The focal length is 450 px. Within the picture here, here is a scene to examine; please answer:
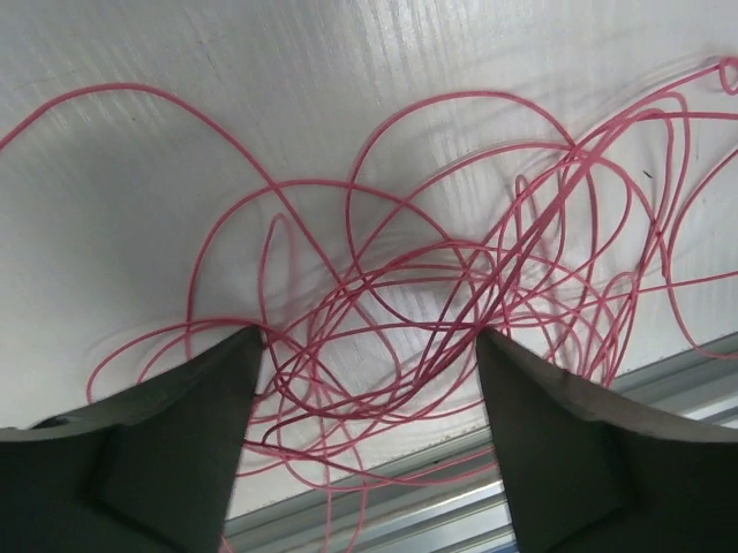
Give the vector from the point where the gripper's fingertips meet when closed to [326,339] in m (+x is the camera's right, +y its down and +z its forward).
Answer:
(-0.014, 0.002, 0.007)

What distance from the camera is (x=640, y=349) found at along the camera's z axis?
18.2 cm

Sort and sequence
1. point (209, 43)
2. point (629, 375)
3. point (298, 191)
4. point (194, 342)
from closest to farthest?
point (209, 43) < point (298, 191) < point (194, 342) < point (629, 375)

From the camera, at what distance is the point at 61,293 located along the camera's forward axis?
134 mm

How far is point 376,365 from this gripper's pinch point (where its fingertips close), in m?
0.02

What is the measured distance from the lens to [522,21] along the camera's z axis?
0.375ft

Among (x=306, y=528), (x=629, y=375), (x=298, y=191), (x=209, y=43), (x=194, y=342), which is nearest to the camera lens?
(x=209, y=43)

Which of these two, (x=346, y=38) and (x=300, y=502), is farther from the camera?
(x=300, y=502)

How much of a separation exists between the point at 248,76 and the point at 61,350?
10.6 cm

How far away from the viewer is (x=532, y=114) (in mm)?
127

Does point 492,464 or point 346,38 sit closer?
point 346,38

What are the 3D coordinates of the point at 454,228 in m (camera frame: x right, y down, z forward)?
(0.026, -0.017, 0.142)

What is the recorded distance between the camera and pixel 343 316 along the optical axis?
0.15m

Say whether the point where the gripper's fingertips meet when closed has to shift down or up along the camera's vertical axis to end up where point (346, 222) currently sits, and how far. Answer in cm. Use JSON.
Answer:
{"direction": "up", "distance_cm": 3.5}

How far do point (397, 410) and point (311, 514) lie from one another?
0.235 feet

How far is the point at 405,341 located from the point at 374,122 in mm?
76

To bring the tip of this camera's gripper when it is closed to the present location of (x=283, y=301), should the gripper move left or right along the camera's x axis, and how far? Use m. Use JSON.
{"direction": "left", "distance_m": 0.027}

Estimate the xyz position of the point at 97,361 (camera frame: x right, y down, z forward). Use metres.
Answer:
(-0.091, 0.026, 0.148)

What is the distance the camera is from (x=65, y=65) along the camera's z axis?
105mm

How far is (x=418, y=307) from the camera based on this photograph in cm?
15.5

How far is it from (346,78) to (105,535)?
108 mm

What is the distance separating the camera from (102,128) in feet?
0.37

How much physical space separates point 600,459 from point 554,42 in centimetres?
10.4

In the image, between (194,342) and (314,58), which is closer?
(314,58)

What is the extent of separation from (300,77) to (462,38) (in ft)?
0.14

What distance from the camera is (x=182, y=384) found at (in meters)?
0.09

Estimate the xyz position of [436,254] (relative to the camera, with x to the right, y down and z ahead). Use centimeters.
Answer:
(2.1, -0.9, 14.5)
